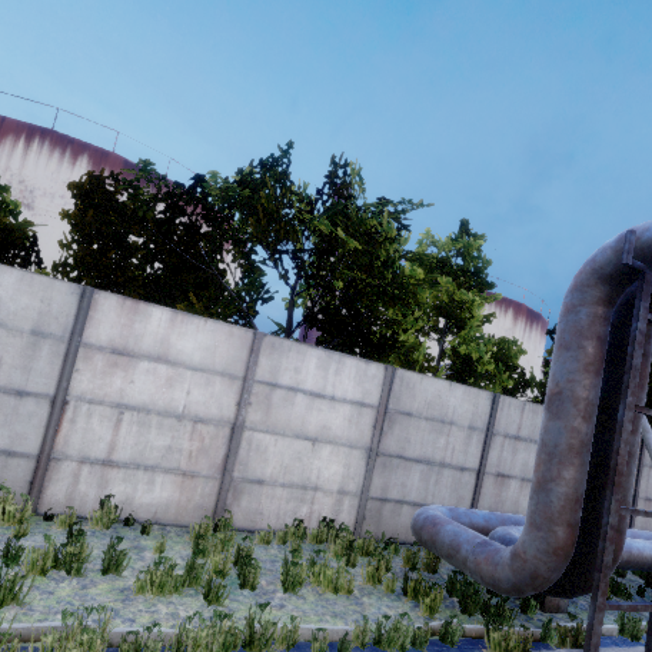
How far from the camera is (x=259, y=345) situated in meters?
8.75

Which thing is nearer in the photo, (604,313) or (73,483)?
(604,313)

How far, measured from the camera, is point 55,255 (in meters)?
63.5

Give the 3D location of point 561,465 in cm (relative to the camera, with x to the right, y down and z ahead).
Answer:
(272, 162, 502)

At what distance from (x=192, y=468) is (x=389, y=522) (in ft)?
14.2

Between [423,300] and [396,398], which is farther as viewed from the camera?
[423,300]

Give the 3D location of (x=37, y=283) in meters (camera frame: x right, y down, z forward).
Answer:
(-4.55, -0.62, 7.61)

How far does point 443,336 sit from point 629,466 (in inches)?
503

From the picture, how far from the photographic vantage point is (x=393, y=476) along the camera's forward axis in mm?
9527

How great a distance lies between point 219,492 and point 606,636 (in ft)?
22.3

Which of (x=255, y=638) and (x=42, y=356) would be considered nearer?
(x=255, y=638)

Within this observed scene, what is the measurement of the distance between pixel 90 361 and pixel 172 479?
8.00ft

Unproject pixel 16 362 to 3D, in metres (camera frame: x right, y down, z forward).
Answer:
(-4.82, 0.61, 7.39)

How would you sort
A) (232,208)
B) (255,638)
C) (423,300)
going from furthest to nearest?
(423,300) → (232,208) → (255,638)

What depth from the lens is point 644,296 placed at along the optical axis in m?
4.85

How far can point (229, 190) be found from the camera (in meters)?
12.2

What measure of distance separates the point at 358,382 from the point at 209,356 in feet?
9.99

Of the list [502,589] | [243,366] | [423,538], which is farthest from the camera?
[243,366]

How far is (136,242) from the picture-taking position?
1088 centimetres

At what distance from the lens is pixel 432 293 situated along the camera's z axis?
17225 millimetres

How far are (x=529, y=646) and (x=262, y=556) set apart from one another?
162 inches

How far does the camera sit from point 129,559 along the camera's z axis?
18.6 ft

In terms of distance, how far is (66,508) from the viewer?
698 centimetres
